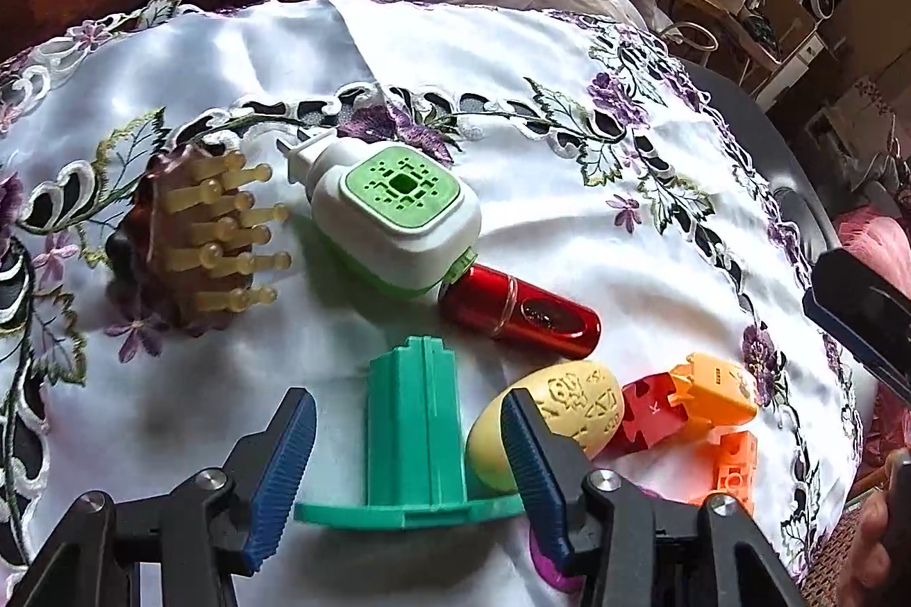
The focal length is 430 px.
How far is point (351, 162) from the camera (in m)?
0.152
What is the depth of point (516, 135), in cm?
23.7
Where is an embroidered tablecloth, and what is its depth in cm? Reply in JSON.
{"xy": [252, 62], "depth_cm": 20.8}
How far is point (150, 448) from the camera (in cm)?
12.1
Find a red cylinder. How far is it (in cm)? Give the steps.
Position in the image: (519, 312)
Endpoints: (509, 342), (532, 285)
Apparent span = √((532 - 509)² + (342 - 285)²) = 61 px
Actual span ≈ 2.5 cm
Depth = focal length · actual span / apparent span = 430 · 2.5 / 61 = 17.6 cm
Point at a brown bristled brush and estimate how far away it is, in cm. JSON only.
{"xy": [196, 243], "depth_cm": 11.2}
